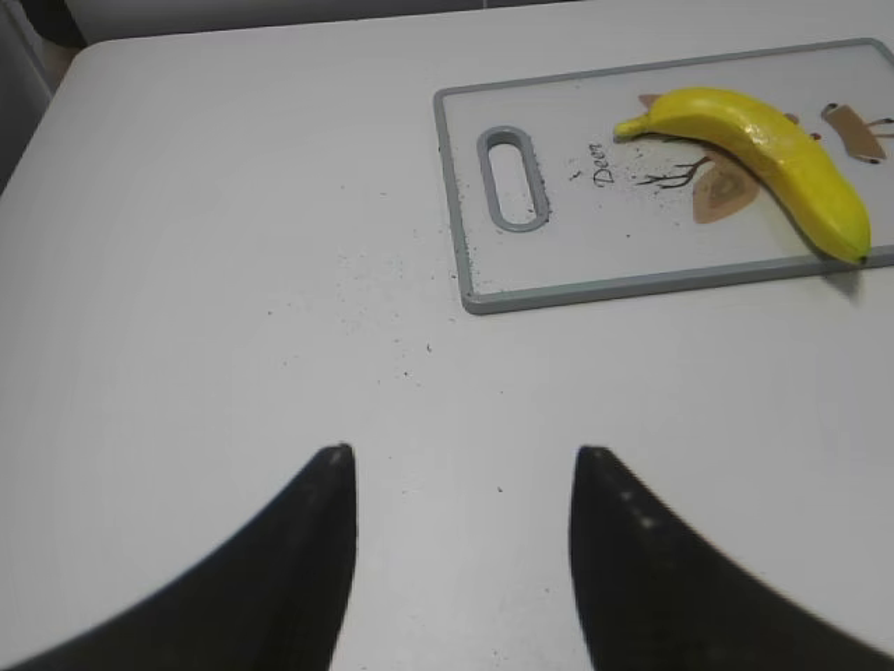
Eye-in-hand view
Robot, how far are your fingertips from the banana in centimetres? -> about 40.2cm
